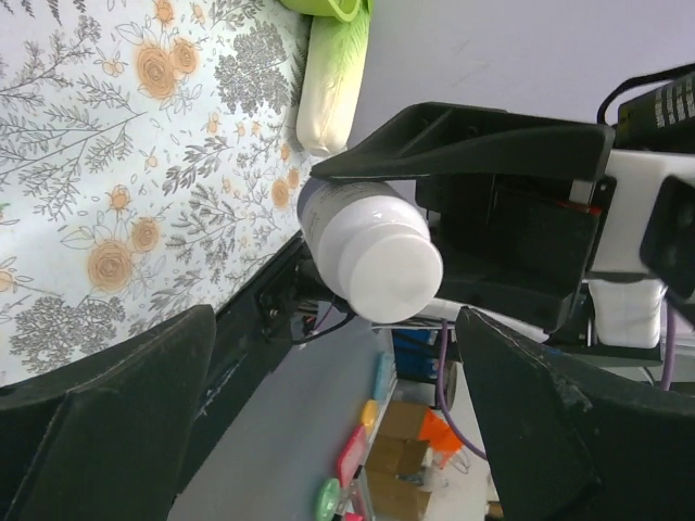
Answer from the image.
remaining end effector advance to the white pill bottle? Approx. 2.0 centimeters.
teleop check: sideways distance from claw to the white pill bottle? Right by 1.4 centimeters.
